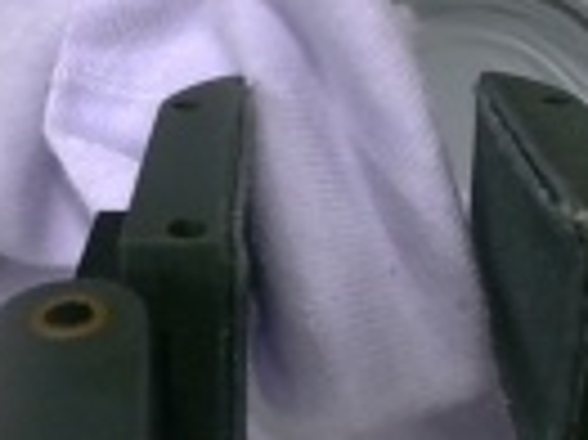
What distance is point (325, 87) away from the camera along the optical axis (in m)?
0.104

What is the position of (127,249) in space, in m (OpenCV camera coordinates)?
(-0.012, 0.002, 0.072)

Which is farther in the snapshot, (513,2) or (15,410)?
(513,2)

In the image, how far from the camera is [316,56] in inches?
4.13

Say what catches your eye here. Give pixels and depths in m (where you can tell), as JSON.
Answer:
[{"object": "shallow clear tray", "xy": [581, 42]}, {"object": "lilac cloth", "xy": [181, 11], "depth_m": 0.116}]

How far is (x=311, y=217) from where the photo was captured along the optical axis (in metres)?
0.096

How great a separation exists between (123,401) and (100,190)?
5.7 cm

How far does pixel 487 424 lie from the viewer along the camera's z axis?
12.5cm

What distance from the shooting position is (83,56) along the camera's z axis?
120 millimetres

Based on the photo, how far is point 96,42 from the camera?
120 millimetres

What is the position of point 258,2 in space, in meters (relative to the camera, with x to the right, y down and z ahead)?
(-0.004, -0.025, 0.110)

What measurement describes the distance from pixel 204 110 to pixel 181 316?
2.7 cm

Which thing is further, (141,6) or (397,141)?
(141,6)

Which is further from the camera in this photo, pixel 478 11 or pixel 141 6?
pixel 478 11

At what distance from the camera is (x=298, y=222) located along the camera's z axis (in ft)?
0.314

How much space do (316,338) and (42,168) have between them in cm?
5.0

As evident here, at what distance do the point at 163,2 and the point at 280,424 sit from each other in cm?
5.1

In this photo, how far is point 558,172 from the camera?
81 millimetres
